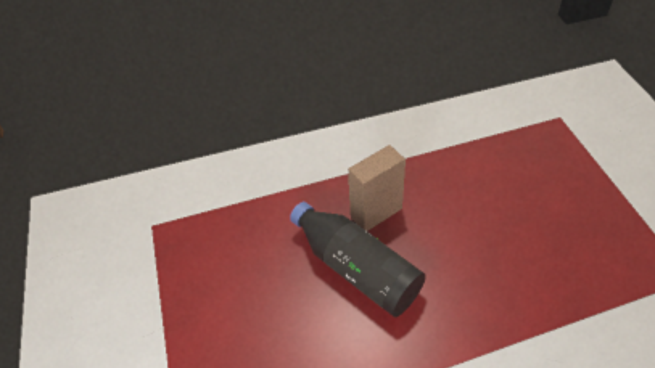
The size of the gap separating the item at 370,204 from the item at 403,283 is 1.5 cm.
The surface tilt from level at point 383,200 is 90 deg.
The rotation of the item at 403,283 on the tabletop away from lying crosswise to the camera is 44 deg.
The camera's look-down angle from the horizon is 51 deg.
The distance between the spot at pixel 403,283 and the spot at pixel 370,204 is 11.7 cm.
